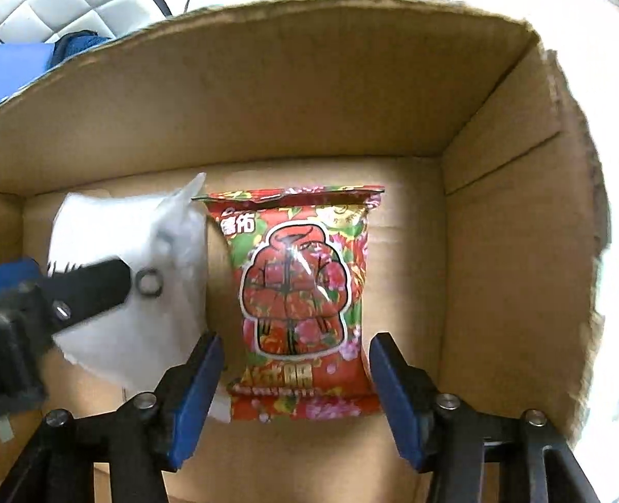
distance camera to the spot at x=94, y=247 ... 0.126 meters.
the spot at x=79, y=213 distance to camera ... 0.135 meters.
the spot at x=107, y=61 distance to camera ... 0.073 meters.
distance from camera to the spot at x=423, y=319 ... 0.158 meters.
